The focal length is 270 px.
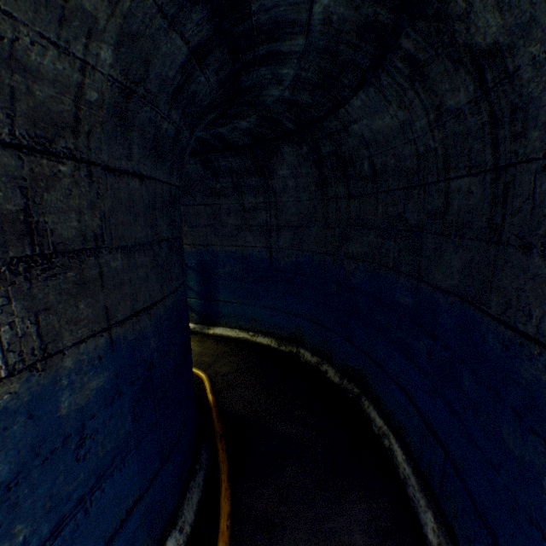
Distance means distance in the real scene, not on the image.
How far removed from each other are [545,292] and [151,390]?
5.98 feet

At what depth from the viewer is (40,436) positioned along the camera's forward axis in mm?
917

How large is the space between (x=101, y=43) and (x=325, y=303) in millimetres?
3161

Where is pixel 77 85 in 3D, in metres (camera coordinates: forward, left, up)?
(0.93, 0.67, 0.64)

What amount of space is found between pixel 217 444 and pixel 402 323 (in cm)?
196

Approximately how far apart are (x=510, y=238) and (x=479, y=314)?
418 millimetres

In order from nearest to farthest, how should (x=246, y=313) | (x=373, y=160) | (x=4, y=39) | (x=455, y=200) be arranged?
1. (x=4, y=39)
2. (x=455, y=200)
3. (x=373, y=160)
4. (x=246, y=313)

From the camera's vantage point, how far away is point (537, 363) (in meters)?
1.01

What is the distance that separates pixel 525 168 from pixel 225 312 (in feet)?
14.1

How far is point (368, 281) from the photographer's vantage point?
9.19 ft

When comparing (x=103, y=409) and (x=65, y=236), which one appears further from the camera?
(x=103, y=409)

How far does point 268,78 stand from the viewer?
2004mm

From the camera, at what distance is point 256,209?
416 cm

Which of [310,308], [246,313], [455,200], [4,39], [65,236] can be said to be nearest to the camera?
[4,39]

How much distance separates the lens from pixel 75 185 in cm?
100

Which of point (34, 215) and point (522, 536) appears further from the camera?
point (522, 536)

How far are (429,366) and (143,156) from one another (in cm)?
217

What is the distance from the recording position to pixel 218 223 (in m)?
4.51

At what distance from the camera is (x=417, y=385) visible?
2.05 metres

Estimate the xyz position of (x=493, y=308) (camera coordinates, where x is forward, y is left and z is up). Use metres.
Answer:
(1.27, -1.03, -0.17)

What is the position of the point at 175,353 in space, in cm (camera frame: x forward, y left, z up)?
(179, 64, -53)

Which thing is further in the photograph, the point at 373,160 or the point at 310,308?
the point at 310,308

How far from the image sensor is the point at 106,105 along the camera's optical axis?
3.46ft
